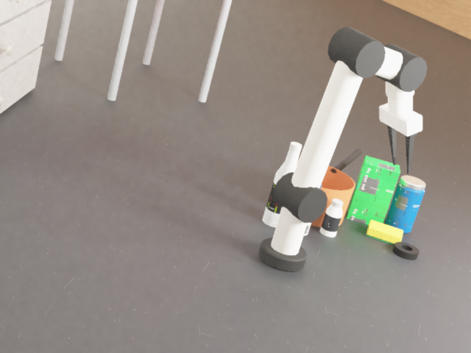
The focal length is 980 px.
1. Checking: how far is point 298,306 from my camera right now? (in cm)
Roughly 224cm
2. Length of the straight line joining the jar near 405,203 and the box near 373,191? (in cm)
Roughly 10cm
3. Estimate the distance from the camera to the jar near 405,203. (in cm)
Roughly 277cm
